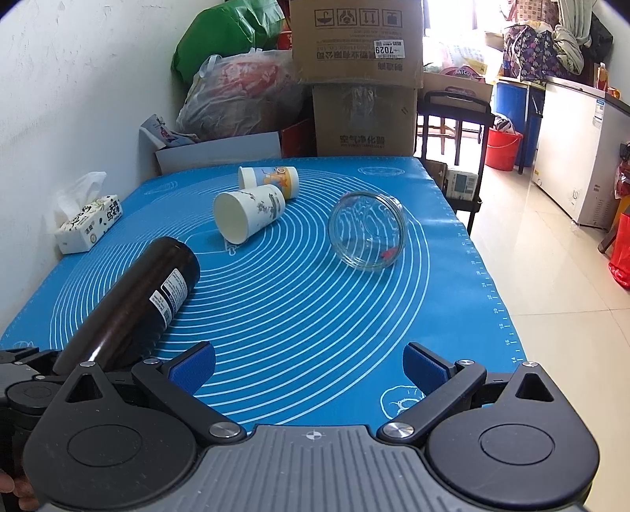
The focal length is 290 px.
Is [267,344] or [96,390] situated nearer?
[96,390]

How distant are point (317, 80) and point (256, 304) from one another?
1.586 feet

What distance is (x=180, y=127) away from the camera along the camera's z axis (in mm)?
676

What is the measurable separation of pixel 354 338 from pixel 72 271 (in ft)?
1.504

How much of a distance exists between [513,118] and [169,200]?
240.2 cm

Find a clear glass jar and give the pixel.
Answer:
[368,233]

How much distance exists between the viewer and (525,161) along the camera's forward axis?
70.94 inches

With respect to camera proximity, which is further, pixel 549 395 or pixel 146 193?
pixel 146 193

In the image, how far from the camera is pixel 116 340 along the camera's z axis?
19.0 cm

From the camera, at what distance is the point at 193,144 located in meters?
0.639

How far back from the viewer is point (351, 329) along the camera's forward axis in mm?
252

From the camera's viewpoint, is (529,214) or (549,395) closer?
(549,395)

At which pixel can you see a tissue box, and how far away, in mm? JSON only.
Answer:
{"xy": [89, 229], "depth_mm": 402}

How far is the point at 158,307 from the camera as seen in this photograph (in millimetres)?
232

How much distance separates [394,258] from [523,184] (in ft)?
6.728

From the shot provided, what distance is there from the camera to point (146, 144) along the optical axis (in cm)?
65.5

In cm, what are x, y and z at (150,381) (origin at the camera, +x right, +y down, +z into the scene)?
(-4.9, 3.1, 7.4)

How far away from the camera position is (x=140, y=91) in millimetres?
578

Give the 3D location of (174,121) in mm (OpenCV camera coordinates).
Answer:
(-449, -494, 765)

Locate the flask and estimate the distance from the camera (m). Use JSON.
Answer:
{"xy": [133, 307], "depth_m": 0.211}
